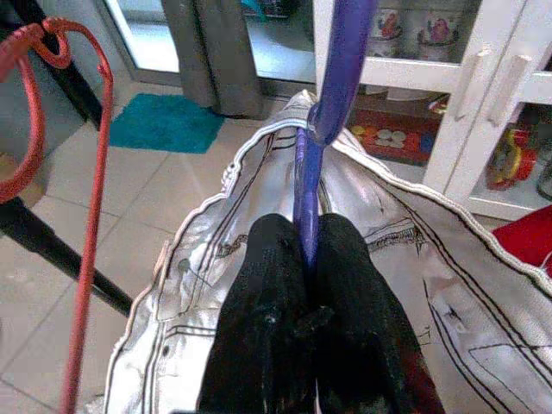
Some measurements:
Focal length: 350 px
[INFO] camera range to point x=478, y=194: 86.6 centimetres
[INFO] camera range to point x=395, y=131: 96.2 centimetres
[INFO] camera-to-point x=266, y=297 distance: 6.1 centimetres
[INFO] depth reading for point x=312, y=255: 7.8 centimetres
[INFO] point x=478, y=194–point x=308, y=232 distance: 93.0 centimetres
